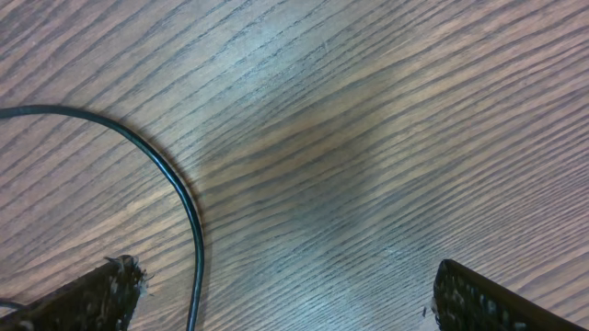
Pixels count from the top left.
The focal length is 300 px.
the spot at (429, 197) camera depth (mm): 181
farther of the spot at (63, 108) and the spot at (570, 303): spot at (570, 303)
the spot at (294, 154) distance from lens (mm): 175
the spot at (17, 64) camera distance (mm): 164
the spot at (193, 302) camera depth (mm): 190
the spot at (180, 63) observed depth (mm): 165
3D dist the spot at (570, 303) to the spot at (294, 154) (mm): 208
